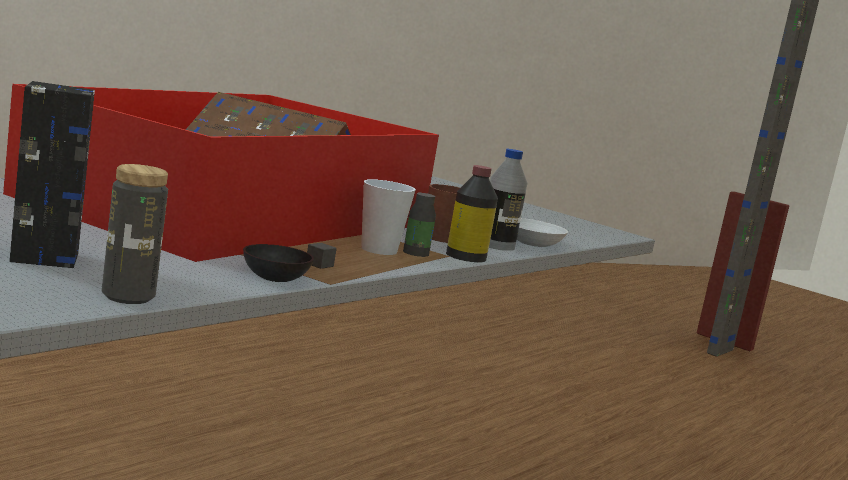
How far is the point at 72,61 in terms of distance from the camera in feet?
12.45

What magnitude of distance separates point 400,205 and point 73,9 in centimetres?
264.7

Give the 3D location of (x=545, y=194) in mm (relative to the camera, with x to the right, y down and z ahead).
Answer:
(606, -227, 5045)

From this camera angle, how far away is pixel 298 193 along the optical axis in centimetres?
151.8

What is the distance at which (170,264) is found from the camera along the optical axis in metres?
1.33

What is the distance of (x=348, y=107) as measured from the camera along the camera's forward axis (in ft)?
14.42

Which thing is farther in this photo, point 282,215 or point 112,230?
point 282,215

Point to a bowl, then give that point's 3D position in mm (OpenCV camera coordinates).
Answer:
(274, 268), at (-192, 37, 1302)

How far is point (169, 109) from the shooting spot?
179.7cm

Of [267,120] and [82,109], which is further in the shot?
[267,120]

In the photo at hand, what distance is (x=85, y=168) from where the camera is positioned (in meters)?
1.25

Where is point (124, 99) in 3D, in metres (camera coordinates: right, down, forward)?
(-0.504, -0.236, 1.702)

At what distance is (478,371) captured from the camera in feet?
10.81

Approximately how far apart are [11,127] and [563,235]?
37.27 inches

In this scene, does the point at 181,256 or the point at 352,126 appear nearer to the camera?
the point at 181,256

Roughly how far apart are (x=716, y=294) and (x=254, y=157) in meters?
3.14

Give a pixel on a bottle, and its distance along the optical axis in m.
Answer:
(509, 201), 1.754 m

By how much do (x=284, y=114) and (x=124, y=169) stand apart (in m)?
0.61

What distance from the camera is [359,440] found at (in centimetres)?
260.5
